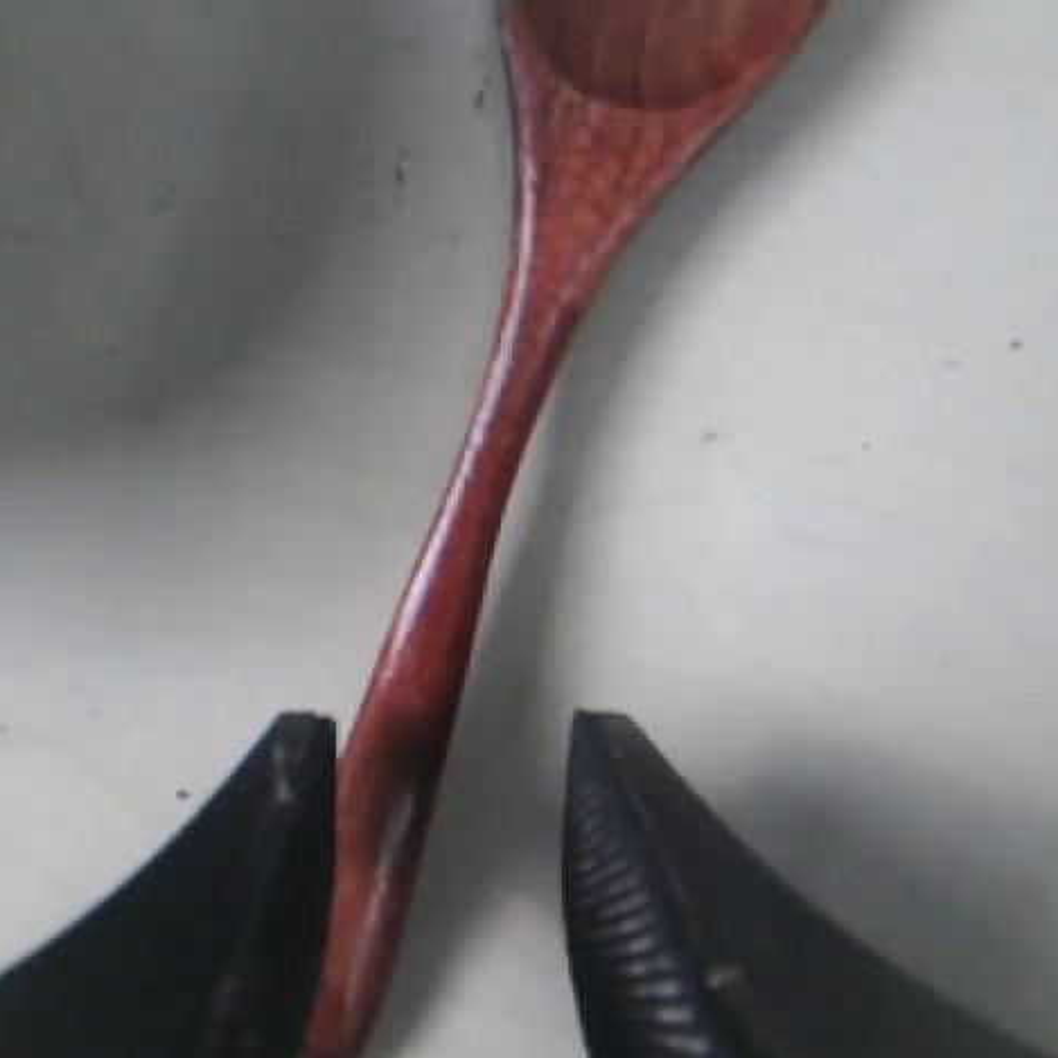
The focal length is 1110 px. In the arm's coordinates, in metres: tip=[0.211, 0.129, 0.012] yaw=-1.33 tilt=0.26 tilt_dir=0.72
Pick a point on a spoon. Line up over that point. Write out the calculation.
Spoon: pixel (531, 339)
Going straight down, the gripper lands at: (478, 713)
Offset right in the picture ≈ 0.006 m
Offset up in the picture ≈ 0.049 m
Picture right, in the arm's axes = (cos(yaw), sin(yaw)) = (cos(-1.33), sin(-1.33)) = (0.238, -0.971)
Picture up, in the arm's axes = (-sin(yaw), cos(yaw)) = (0.971, 0.238)
Move = offset right × picture right + offset up × picture up = 0.006 × (0.238, -0.971) + 0.049 × (0.971, 0.238) = (0.049, 0.006) m
Goal = tip + move = (0.211, 0.129) + (0.049, 0.006) = (0.260, 0.135) m
Length of the move = √(0.049² + 0.006²) = 0.049 m
Lined up already (within 0.02 m)? 0.049 ≥ 0.02, so no
